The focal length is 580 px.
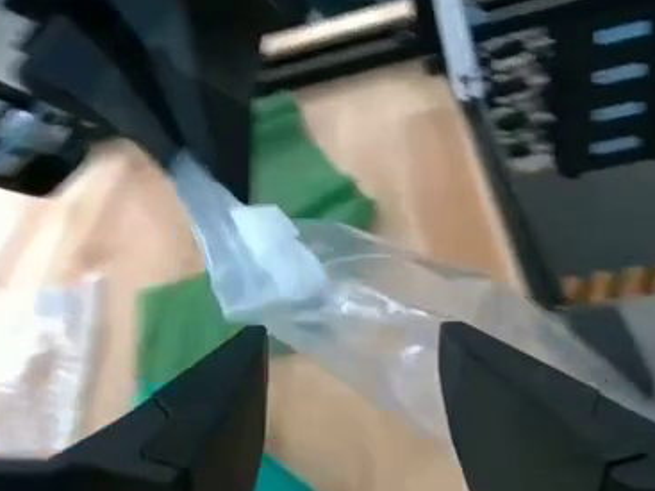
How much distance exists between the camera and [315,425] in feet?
0.998

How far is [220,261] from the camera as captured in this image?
157 millimetres

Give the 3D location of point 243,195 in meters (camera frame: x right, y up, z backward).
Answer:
(-0.024, 0.014, -0.160)

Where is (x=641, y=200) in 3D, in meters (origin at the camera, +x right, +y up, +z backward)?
(0.741, 0.105, -1.403)

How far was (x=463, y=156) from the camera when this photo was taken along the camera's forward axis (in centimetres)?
45.2

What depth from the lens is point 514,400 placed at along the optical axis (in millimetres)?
77

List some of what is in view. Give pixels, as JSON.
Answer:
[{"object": "crumpled clear plastic bag", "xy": [327, 290]}]

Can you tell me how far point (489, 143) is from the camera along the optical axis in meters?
0.452

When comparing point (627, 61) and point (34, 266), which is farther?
point (627, 61)

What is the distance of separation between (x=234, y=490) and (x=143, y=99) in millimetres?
120

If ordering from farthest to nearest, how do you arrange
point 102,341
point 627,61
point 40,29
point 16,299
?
point 627,61 → point 16,299 → point 102,341 → point 40,29

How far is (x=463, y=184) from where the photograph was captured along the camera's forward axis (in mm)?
425

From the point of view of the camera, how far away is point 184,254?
45.1 cm

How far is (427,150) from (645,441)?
1.385 feet

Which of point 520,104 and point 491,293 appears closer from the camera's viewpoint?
point 491,293

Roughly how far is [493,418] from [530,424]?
10mm

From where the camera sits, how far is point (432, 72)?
0.568 metres

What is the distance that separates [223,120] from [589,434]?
0.422 ft
